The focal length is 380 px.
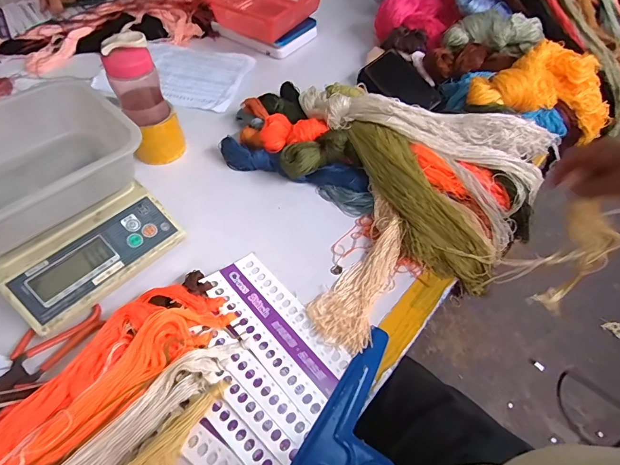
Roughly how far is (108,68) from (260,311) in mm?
396

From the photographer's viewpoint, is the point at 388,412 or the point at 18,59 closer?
the point at 388,412

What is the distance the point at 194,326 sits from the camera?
45.8 centimetres

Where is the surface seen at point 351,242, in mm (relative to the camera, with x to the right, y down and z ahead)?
(62, 15, 560)

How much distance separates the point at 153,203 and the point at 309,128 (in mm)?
263

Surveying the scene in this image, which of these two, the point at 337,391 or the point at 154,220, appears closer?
the point at 337,391

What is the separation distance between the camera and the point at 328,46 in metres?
0.91

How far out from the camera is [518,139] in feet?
2.02

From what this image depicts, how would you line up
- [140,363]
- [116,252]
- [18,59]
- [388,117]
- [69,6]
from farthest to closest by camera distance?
[69,6] > [18,59] > [388,117] > [116,252] > [140,363]

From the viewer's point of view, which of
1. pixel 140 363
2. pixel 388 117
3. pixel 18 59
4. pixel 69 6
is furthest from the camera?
pixel 69 6

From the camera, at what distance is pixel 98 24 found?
2.831 feet

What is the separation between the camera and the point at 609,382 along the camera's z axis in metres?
1.16

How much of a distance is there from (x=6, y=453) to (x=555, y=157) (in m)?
0.89

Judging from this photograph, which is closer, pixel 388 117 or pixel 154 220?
pixel 154 220

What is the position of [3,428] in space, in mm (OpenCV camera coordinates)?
(-296, 190, 377)

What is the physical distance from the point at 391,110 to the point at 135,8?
689mm

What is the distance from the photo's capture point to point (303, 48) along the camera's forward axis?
35.55 inches

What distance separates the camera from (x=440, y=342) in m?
1.15

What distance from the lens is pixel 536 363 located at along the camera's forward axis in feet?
3.62

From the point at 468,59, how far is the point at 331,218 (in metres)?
0.43

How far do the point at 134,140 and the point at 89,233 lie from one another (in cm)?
13.2

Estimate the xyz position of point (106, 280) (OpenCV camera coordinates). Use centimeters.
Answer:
(-25.2, 6.0, 47.9)

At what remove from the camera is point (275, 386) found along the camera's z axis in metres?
0.43
